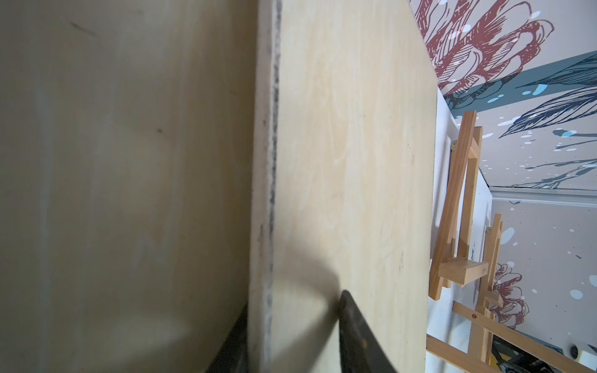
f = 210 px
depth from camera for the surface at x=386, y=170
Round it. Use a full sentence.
The distance between the lens and the surface at x=386, y=170 is 14 cm.
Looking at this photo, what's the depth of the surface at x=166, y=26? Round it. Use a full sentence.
The estimated depth of the surface at x=166, y=26 from the camera is 8 cm.
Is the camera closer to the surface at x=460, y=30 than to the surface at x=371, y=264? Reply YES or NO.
NO
